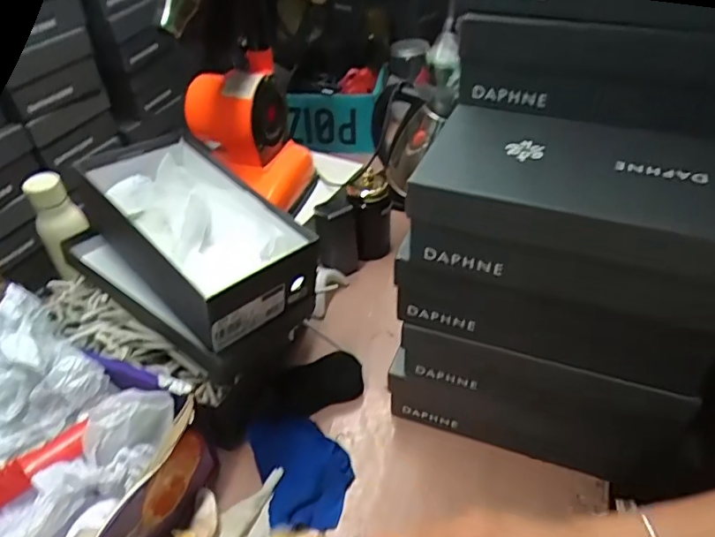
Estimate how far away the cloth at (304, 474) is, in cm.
67.0
